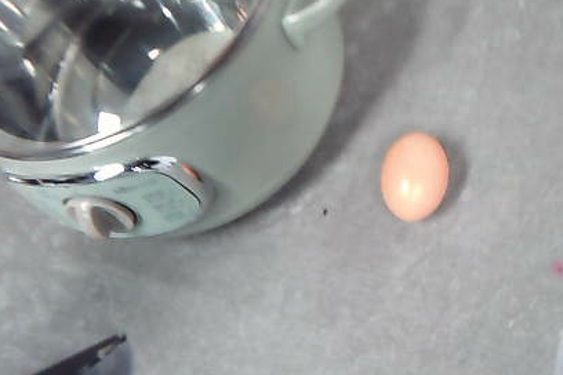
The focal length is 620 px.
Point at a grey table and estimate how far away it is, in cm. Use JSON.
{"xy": [527, 68], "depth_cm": 41.8}
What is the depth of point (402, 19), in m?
0.46
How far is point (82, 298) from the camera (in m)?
0.45
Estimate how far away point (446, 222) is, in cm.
39.5
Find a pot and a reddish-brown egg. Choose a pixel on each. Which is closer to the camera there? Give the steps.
Pot: at (182, 123), depth: about 32.1 cm
Reddish-brown egg: at (413, 175), depth: about 37.6 cm
Depths: 32.1 < 37.6
Closer: pot
